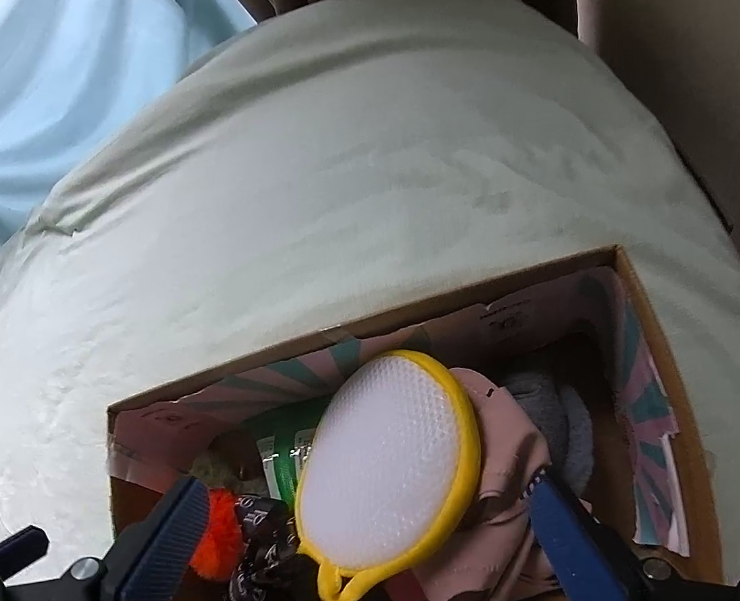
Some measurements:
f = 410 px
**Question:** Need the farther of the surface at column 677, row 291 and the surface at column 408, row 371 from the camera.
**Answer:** The surface at column 677, row 291

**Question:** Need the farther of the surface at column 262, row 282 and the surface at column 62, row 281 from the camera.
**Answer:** The surface at column 62, row 281

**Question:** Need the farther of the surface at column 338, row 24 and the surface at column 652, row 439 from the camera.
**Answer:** The surface at column 338, row 24

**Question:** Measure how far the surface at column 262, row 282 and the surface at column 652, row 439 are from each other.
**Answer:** About 31.0 centimeters

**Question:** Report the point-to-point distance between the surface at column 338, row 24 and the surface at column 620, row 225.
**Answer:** About 41.0 centimeters

